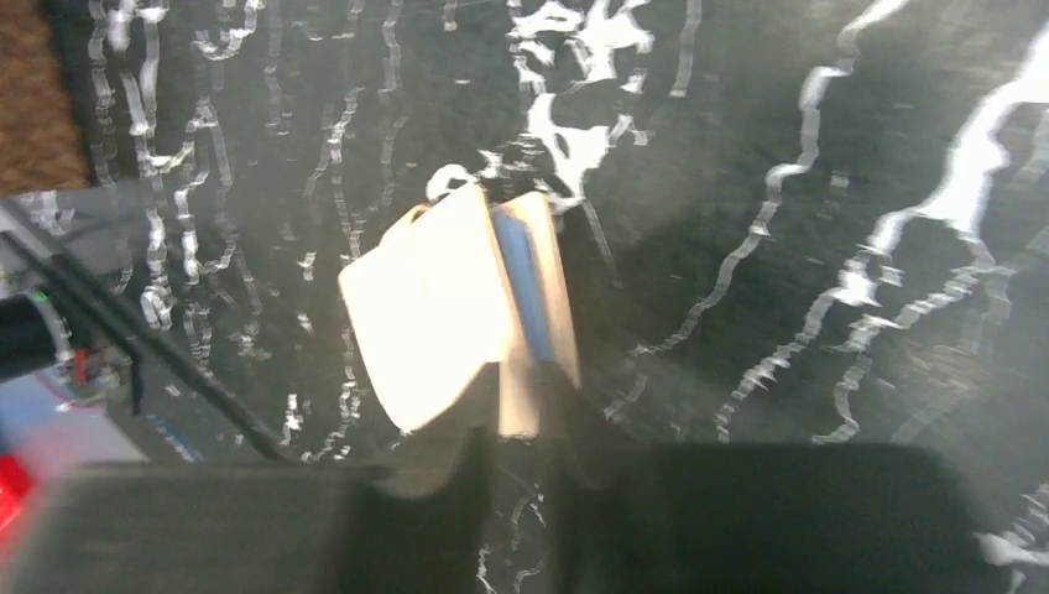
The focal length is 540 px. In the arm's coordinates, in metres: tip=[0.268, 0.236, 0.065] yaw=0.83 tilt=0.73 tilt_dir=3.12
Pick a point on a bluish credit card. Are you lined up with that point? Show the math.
Bluish credit card: pixel (526, 291)
Spot straight below the gripper: (515, 353)
Offset right in the image ≈ -0.001 m
Offset up in the image ≈ 0.016 m
Image right, in the arm's axes = (cos(yaw), sin(yaw)) = (cos(0.83), sin(0.83)) = (0.675, 0.738)
Image up, in the arm's axes = (-sin(yaw), cos(yaw)) = (-0.738, 0.675)
Move = offset right × image right + offset up × image up = -0.001 × (0.675, 0.738) + 0.016 × (-0.738, 0.675) = (-0.012, 0.010) m
New position = tip + move = (0.268, 0.236) + (-0.012, 0.010) = (0.256, 0.246) m
Length of the move = √((-0.012)² + 0.010²) = 0.016 m
Lined up (within 0.02 m)? 0.016 < 0.02, so yes
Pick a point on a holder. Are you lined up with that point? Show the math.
Holder: pixel (432, 297)
Spot straight below the gripper: (515, 353)
Offset right in the image ≈ -0.037 m
Offset up in the image ≈ 0.008 m
Image right, in the arm's axes = (cos(yaw), sin(yaw)) = (cos(0.83), sin(0.83)) = (0.675, 0.738)
Image up, in the arm's axes = (-sin(yaw), cos(yaw)) = (-0.738, 0.675)
Move = offset right × image right + offset up × image up = -0.037 × (0.675, 0.738) + 0.008 × (-0.738, 0.675) = (-0.031, -0.022) m
New position = tip + move = (0.268, 0.236) + (-0.031, -0.022) = (0.237, 0.214) m
Length of the move = √((-0.031)² + (-0.022)²) = 0.038 m
Lined up (within 0.02 m)? 0.038 ≥ 0.02, so no
